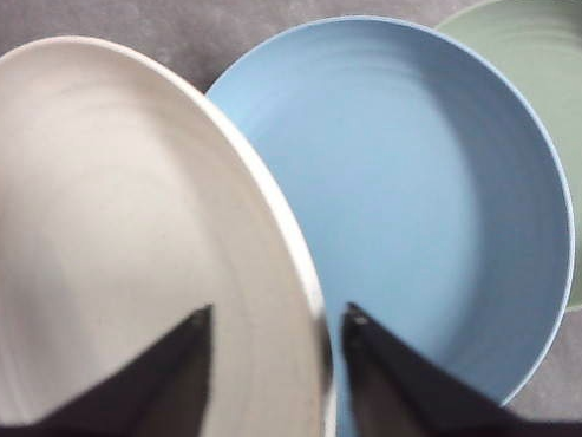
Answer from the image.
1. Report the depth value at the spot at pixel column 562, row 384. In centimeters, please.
41.9 centimeters
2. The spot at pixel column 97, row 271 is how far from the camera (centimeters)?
18.2 centimeters
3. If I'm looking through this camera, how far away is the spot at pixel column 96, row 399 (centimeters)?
8.6 centimeters
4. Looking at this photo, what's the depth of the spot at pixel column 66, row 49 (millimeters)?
152 millimeters
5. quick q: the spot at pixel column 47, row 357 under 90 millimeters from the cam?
no
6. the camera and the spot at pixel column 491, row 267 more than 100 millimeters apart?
yes
